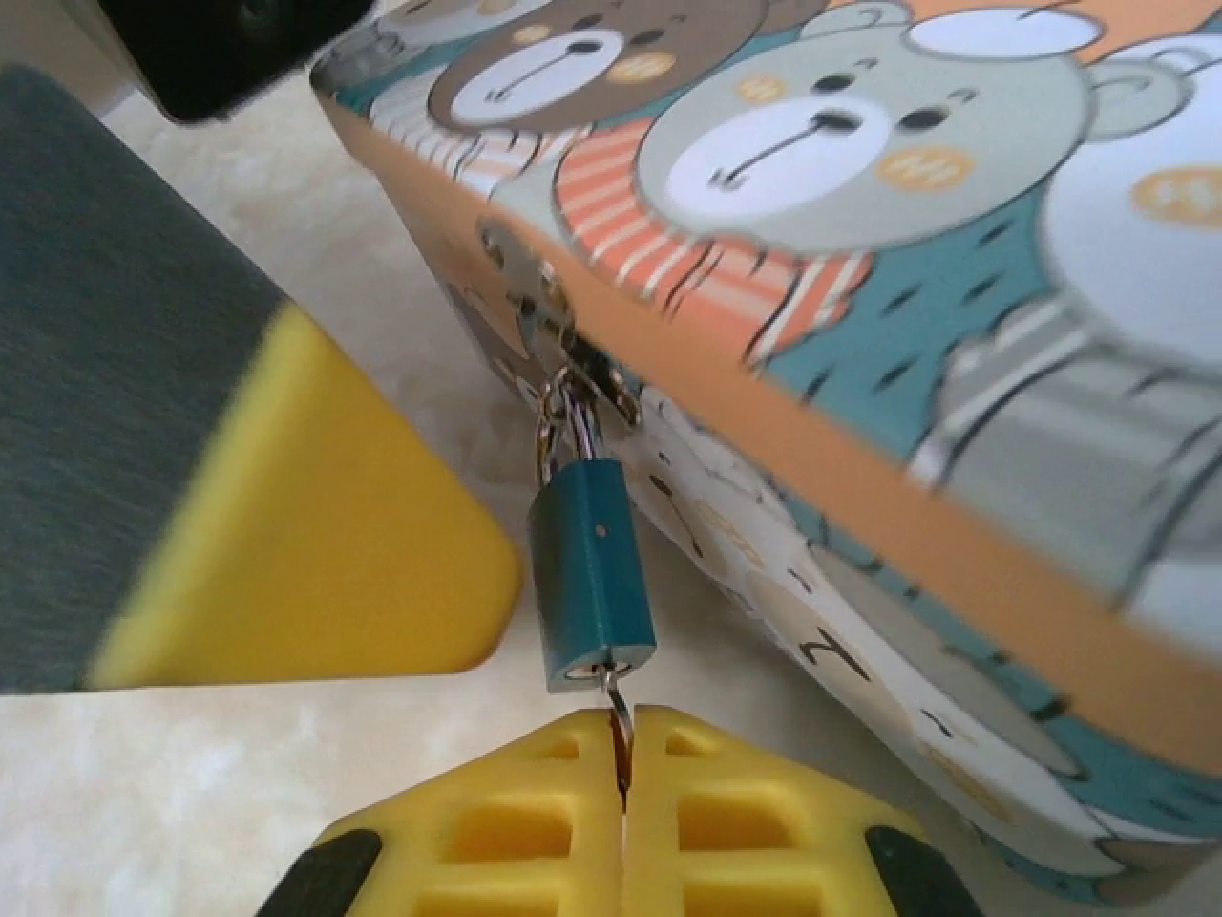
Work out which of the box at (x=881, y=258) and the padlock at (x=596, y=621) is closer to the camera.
Should be the box.

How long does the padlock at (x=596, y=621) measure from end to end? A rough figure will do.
Around 4 cm, longest side.

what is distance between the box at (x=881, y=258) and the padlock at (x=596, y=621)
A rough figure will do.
They're about 5 cm apart.

